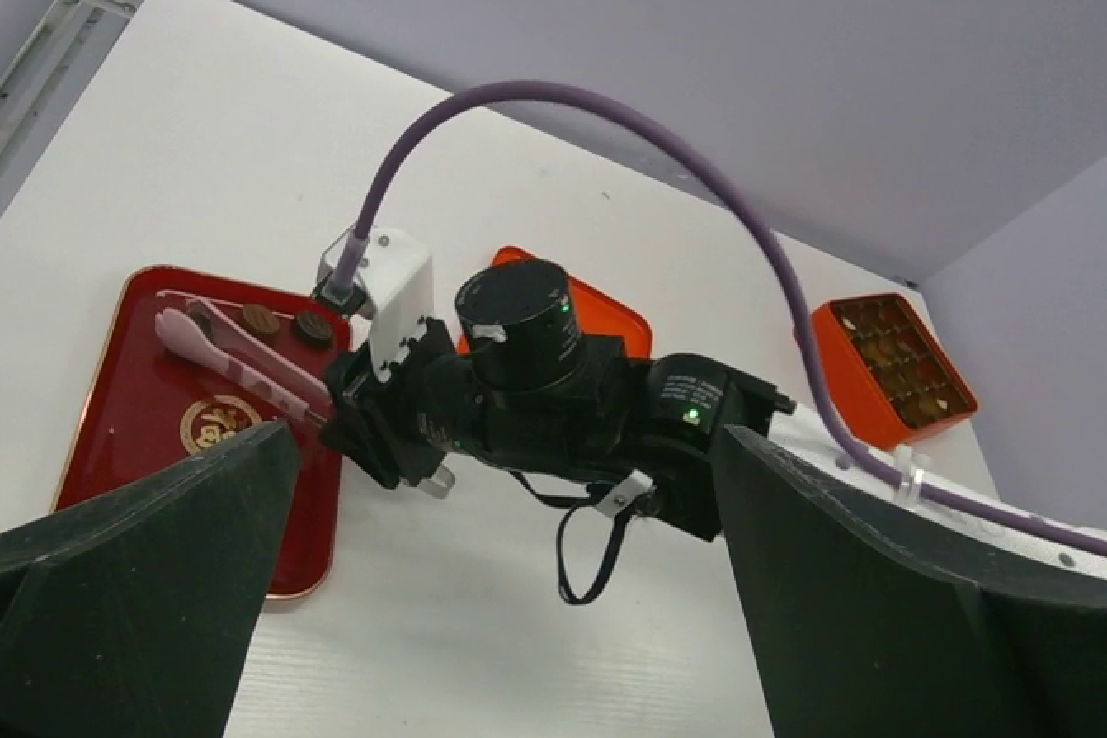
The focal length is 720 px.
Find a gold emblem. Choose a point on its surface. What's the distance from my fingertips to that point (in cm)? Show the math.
Where the fingertips would meet: pixel (506, 436), depth ≈ 14.9 cm
Gold emblem: pixel (220, 415), depth ≈ 51.0 cm
Ahead = object depth - fingertip depth = 51.0 - 14.9 = 36.1 cm
Right of the fingertips ≈ -21.7 cm
Down from the fingertips ≈ 2.5 cm
Total distance = sqrt(ahead^2 + right^2 + down^2) = sqrt(36.1^2 + (-21.7)^2 + 2.5^2) = 42.2 cm
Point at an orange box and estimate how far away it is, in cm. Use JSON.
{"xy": [901, 393], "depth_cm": 85.8}
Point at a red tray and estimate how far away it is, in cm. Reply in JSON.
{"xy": [162, 406], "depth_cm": 49.6}
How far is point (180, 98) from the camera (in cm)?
65.0
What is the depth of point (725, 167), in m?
0.949
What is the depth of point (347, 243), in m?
0.375
